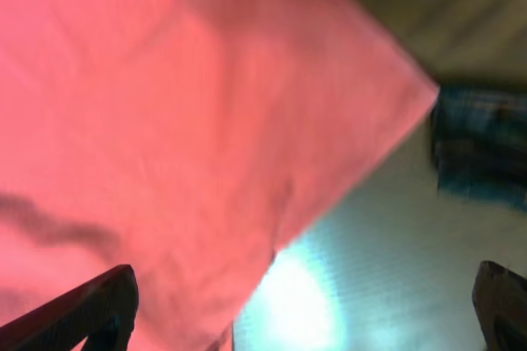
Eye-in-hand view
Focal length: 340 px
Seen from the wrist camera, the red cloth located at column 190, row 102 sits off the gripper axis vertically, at 1.6 cm up.
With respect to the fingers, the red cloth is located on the left.
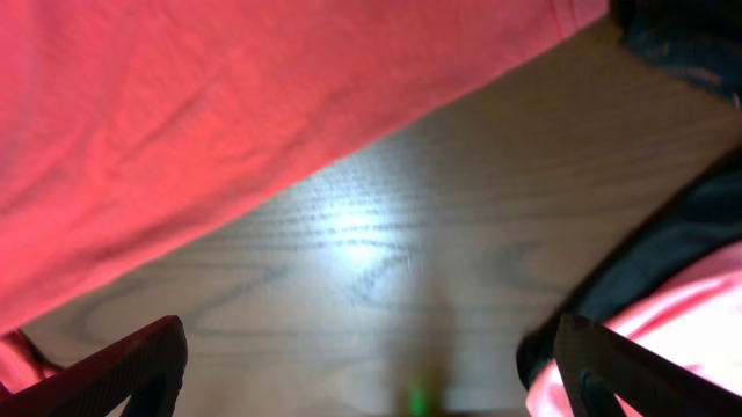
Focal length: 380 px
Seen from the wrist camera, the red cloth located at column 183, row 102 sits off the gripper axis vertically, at 3.8 cm up.
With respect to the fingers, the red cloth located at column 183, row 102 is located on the left.
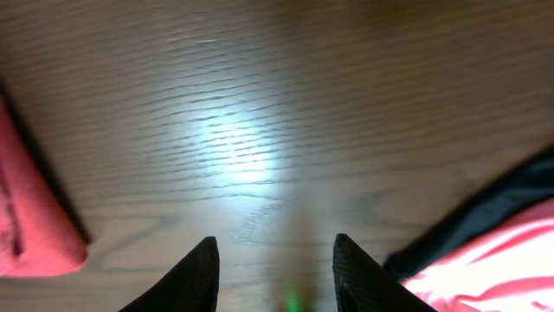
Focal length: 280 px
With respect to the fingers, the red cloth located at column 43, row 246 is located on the left.
